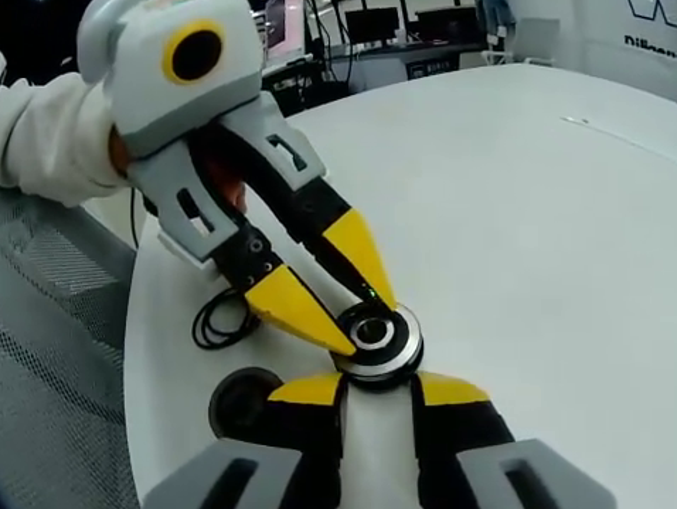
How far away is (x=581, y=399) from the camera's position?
0.086 metres

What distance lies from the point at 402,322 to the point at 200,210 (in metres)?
0.099

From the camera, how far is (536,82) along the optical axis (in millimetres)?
495

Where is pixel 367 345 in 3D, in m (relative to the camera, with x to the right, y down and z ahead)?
(0.012, 0.038, 0.122)

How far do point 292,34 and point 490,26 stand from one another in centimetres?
199.6

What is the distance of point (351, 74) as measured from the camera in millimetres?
2217

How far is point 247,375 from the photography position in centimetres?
12.4

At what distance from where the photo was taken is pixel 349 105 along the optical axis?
54.3 cm

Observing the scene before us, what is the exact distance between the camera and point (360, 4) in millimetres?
3629

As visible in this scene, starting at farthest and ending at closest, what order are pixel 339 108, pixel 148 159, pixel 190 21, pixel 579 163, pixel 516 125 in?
pixel 339 108 > pixel 516 125 > pixel 579 163 > pixel 148 159 > pixel 190 21

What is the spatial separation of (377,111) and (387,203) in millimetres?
307

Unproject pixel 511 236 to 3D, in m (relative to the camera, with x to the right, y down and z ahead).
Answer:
(0.113, -0.011, 0.172)

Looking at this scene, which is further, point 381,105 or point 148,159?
point 381,105

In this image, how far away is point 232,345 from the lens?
165 mm

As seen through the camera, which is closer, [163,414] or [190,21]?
[190,21]

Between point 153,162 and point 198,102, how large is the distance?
0.114 ft

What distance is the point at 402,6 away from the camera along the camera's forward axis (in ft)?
9.852

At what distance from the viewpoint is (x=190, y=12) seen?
0.243 ft

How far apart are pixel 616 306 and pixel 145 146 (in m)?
0.247

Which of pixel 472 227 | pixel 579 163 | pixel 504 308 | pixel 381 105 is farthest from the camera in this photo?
pixel 381 105

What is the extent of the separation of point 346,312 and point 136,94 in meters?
0.130

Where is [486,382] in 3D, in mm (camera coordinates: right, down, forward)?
(63, 57, 111)
